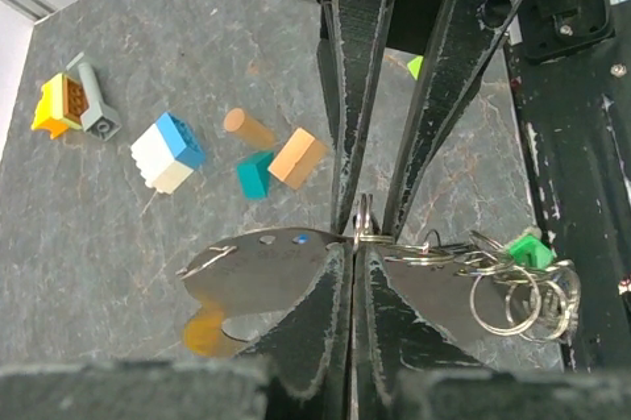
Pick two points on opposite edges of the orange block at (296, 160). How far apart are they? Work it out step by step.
True span ≈ 5.0 cm
Edges: (280, 181), (314, 137)
Apparent span = √((314 - 280)² + (181 - 137)²) = 56 px
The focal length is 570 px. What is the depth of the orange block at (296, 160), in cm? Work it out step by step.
Depth = focal length × true span / apparent span = 570 × 5.0 / 56 = 50.9 cm
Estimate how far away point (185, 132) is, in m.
0.616
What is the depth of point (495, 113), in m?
0.470
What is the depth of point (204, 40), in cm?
68.1
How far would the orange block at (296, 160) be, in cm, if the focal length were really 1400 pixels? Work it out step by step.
Depth = focal length × true span / apparent span = 1400 × 5.0 / 56 = 125.0 cm
